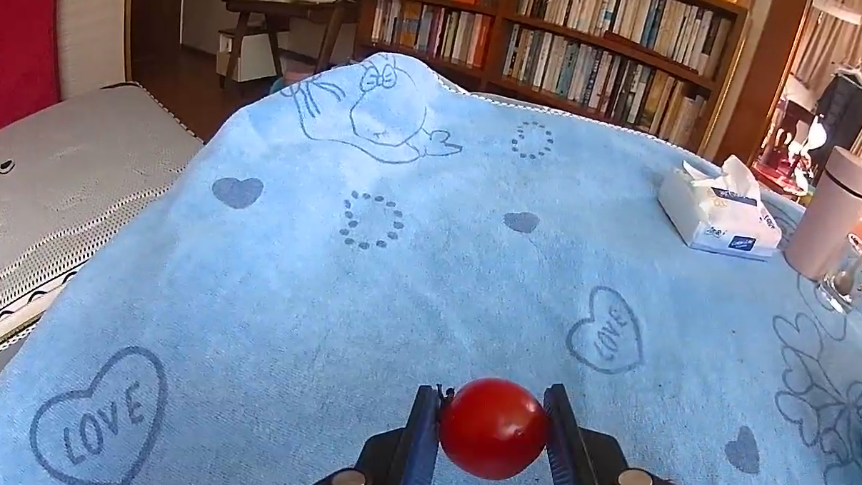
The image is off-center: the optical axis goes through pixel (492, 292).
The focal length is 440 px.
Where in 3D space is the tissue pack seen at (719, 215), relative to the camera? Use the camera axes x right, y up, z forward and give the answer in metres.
(0.228, 0.070, 0.395)
